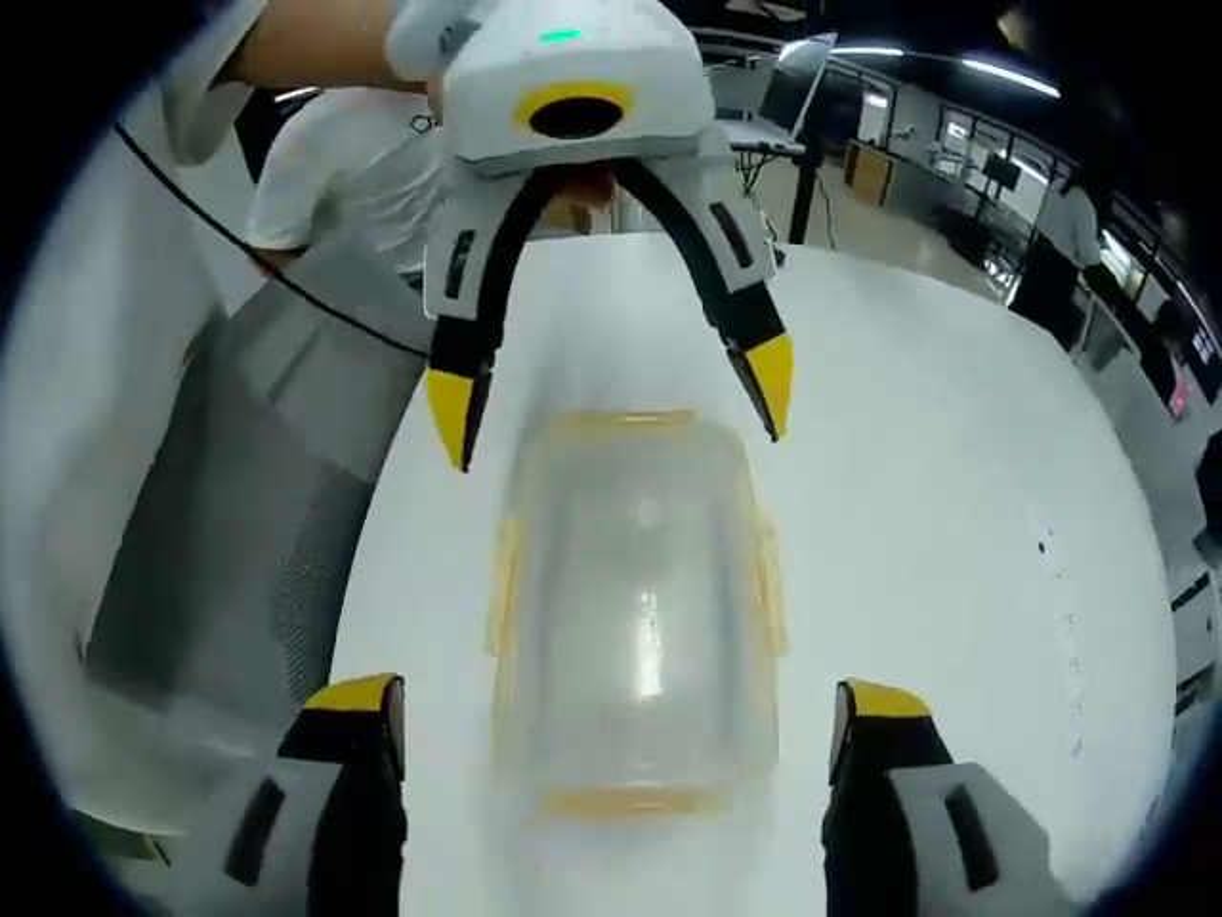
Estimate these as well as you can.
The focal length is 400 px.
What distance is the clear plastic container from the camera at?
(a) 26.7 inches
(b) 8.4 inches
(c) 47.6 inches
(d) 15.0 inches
(b)
